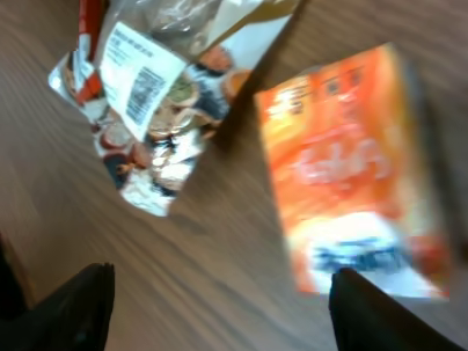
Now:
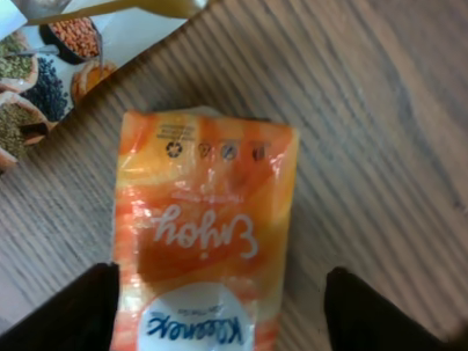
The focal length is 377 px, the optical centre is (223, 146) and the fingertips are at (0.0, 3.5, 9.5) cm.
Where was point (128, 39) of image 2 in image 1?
[250, 47]
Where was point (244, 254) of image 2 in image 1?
[378, 175]
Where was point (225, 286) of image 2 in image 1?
[373, 213]
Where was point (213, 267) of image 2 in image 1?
[356, 196]
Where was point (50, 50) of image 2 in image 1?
[201, 74]
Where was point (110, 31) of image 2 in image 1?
[236, 47]
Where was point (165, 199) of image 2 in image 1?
[298, 147]
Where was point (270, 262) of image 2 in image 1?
[401, 174]
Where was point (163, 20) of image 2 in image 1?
[272, 23]
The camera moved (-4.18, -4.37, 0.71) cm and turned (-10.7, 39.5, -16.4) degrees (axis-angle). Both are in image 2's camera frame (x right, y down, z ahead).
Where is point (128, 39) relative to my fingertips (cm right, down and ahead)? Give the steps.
Match in image 1: (250, 47)
Lens distortion: small
Without the rotation = (250, 47) rotated by (10.7, -39.5, 16.4) degrees = (1, -93)
Shift in y = -93 - 39 = -132 px
Pixels from centre = -93 - 146 = -239 px
Depth = (focal length · move down - pixels from centre · move ahead) / shift = (377 · (-4.37) - (-239) · 0.71) / (-132) = (-1647.49 - (-169.69)) / (-132) = -1477.8 / (-132) = 11.2 cm
Right of the camera = (x - centre x) · depth / focal length = (128 - 223) · 11.2 / 377 = -2.8 cm
Down from the camera = (y - centre y) · depth / focal length = (39 - 146) · 11.2 / 377 = -3.2 cm
Offset = (right, down, depth) - fingertips = (-2.8, -3.2, 11.2) - (0.0, 3.5, 9.5) = (-2.8, -6.7, 1.7) cm
Between the fingers? no
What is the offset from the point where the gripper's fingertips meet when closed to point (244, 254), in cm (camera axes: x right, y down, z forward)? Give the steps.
Match in image 1: (378, 175)
Lens distortion: small
Without the rotation = (378, 175) rotated by (10.7, -39.5, 16.4) degrees = (106, 106)
Shift in y = 106 - 254 = -148 px
Pixels from centre = 106 - 146 = -40 px
Depth = (focal length · move down - pixels from centre · move ahead) / shift = (377 · (-4.37) - (-40) · 0.71) / (-148) = (-1647.49 - (-28.4)) / (-148) = -1619.09 / (-148) = 10.9 cm
Right of the camera = (x - centre x) · depth / focal length = (244 - 223) · 10.9 / 377 = 0.6 cm
Down from the camera = (y - centre y) · depth / focal length = (254 - 146) · 10.9 / 377 = 3.1 cm
Offset = (right, down, depth) - fingertips = (0.6, 3.1, 10.9) - (0.0, 3.5, 9.5) = (0.6, -0.4, 1.4) cm
Between the fingers? maybe
